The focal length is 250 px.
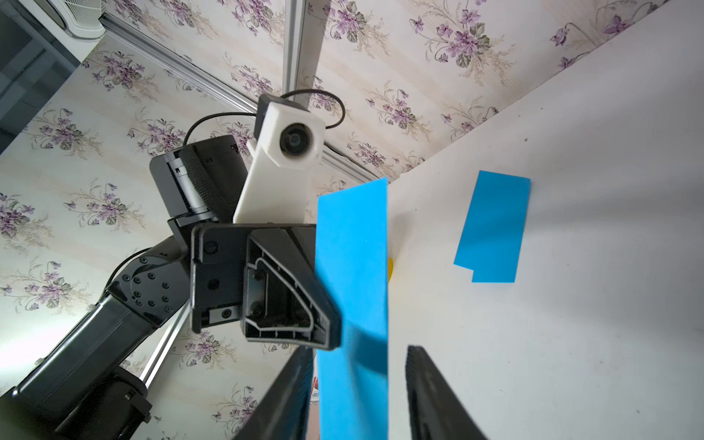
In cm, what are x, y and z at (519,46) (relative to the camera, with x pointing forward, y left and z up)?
(35.7, -24.0, 23.3)

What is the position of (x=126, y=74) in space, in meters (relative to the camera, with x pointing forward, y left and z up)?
(0.720, 0.666, 0.392)

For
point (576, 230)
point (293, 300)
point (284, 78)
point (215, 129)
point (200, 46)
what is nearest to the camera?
point (293, 300)

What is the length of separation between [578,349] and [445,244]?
8.46 inches

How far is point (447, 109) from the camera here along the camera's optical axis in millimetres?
508

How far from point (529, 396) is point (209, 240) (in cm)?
26.6

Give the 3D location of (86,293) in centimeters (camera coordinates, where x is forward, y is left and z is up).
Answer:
(63.2, 68.7, -18.1)

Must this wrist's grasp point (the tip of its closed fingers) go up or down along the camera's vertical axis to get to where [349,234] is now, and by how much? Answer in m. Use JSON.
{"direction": "up", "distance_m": 0.044}

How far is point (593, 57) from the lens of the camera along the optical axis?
0.951 feet

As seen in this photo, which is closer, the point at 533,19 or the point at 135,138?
the point at 533,19

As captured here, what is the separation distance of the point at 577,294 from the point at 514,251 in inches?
2.78

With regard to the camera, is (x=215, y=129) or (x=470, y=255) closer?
(x=470, y=255)

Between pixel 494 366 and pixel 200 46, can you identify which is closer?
pixel 494 366

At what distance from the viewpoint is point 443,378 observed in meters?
0.067

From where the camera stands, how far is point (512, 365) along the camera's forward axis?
0.222 metres

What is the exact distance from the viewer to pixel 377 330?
9.8 centimetres

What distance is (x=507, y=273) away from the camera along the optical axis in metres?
0.261

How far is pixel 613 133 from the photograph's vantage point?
0.755 ft

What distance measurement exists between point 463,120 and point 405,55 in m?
0.167

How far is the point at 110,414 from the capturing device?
0.295 metres

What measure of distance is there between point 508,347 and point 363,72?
52.7cm

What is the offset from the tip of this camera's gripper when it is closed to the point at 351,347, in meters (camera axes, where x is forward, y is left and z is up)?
(0.011, 0.002, -0.001)

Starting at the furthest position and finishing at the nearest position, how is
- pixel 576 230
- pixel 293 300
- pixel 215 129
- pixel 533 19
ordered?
1. pixel 215 129
2. pixel 533 19
3. pixel 576 230
4. pixel 293 300

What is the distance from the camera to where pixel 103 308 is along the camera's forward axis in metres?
0.244

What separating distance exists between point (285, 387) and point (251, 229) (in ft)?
0.347

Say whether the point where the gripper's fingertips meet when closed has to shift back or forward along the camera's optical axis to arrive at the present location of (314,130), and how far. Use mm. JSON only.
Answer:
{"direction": "forward", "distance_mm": 67}

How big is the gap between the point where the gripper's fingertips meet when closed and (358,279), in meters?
0.029
